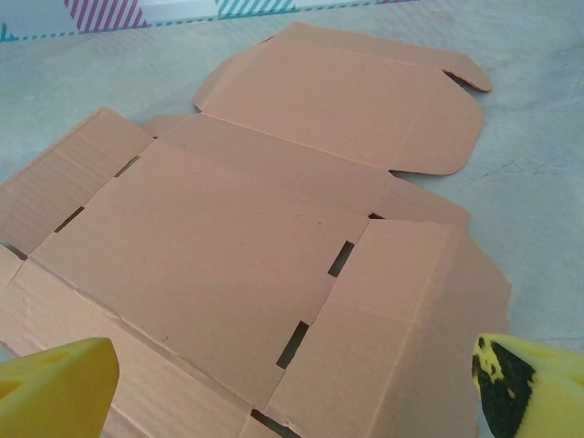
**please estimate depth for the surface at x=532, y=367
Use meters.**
0.071 metres

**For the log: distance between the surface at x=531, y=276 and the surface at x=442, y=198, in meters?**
0.056 metres

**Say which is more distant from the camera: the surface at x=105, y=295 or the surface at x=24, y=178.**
The surface at x=24, y=178

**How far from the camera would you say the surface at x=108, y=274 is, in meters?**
0.174 metres

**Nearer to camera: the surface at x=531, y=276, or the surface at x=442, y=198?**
The surface at x=531, y=276

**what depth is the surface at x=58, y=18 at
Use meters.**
0.420 metres

